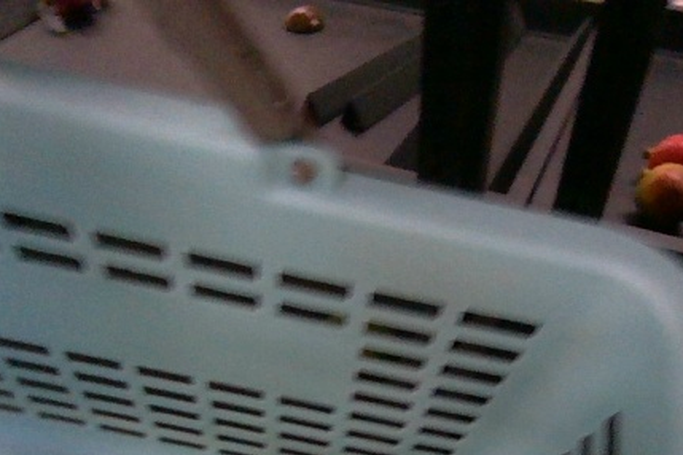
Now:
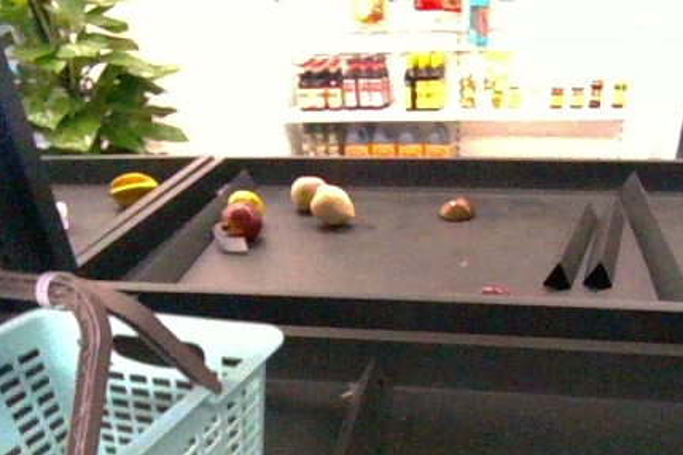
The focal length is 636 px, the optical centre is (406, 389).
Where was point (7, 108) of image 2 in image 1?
out of view
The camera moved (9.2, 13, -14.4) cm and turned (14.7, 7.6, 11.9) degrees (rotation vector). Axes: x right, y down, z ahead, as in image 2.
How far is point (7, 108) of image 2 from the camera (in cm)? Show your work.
In image 1: out of view, so can't triangulate
Depth by eye ≈ 79.5 cm
